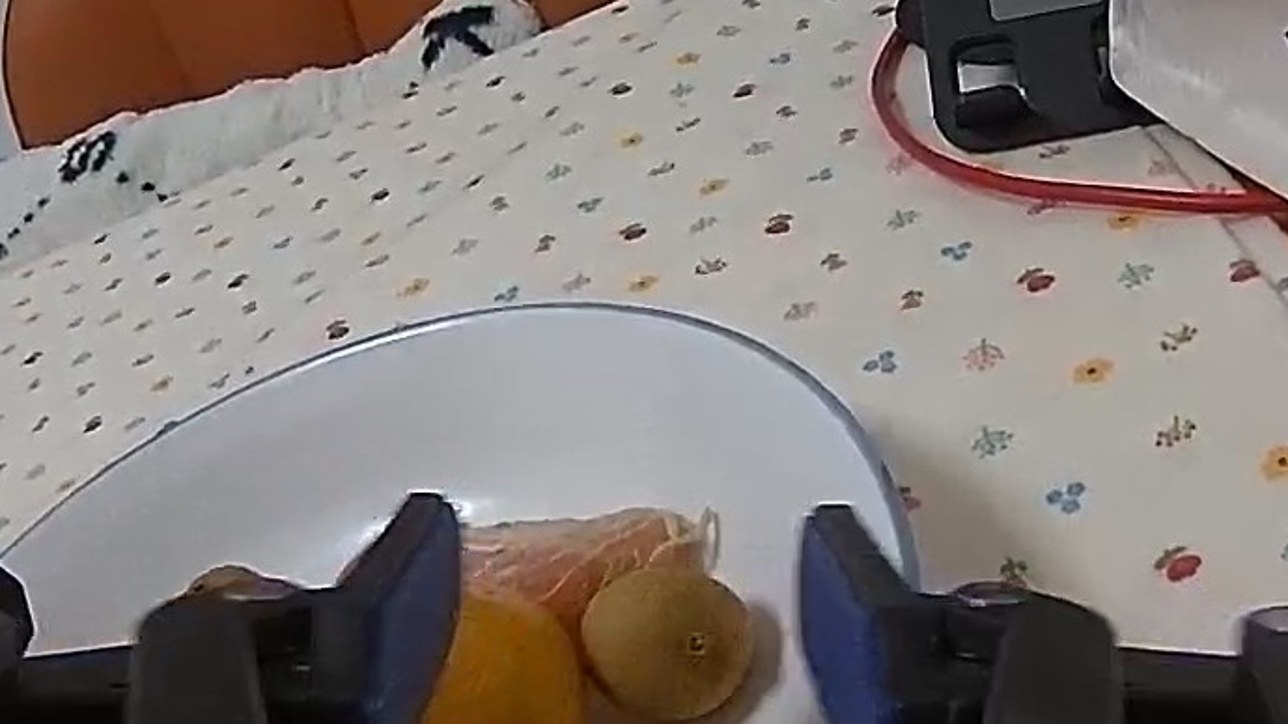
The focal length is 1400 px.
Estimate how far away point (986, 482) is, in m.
0.242
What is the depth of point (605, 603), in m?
0.207
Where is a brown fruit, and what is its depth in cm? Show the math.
Position in the image: (671, 637)
Opposite edges: (611, 583), (727, 700)
Span in pixels = sqrt((727 - 611)^2 + (700 - 583)^2) = 165 px
Real span: about 2.5 cm
Distance from the camera = focal length * real span / span in pixels = 1400 * 2.5 / 165 = 21.2 cm
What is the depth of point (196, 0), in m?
0.872
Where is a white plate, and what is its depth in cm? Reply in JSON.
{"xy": [514, 409], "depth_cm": 27.1}
